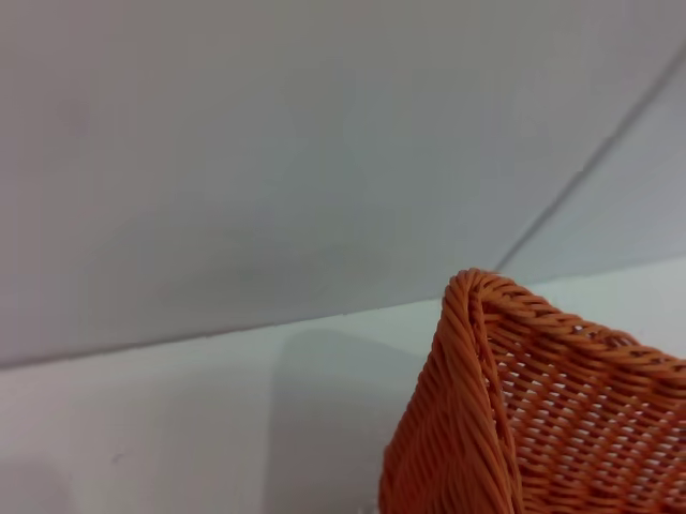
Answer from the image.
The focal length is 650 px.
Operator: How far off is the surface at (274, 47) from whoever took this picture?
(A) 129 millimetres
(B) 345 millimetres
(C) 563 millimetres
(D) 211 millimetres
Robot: (D) 211 millimetres
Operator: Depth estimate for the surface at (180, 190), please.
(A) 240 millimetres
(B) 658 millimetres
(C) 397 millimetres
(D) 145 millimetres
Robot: (A) 240 millimetres
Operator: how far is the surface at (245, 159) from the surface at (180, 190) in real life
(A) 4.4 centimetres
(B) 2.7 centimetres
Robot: (B) 2.7 centimetres
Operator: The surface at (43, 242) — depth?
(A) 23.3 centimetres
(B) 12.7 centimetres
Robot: (A) 23.3 centimetres
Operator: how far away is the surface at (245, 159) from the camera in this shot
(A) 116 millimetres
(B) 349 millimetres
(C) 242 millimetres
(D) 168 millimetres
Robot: (C) 242 millimetres
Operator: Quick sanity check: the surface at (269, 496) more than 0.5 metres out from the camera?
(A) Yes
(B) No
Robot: (B) No
